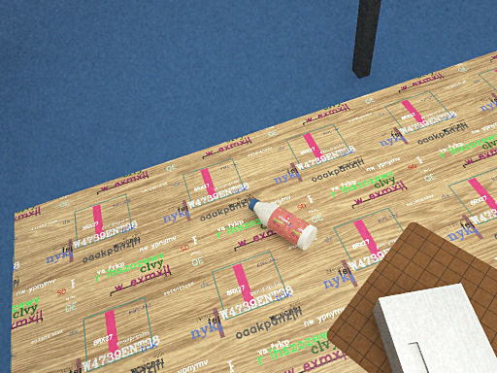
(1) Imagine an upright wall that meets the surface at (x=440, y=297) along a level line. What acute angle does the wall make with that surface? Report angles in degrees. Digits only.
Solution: 90
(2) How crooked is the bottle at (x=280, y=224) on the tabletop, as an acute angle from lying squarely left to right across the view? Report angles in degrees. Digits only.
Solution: 39
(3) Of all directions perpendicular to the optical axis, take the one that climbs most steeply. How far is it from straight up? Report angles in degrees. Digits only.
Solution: 54
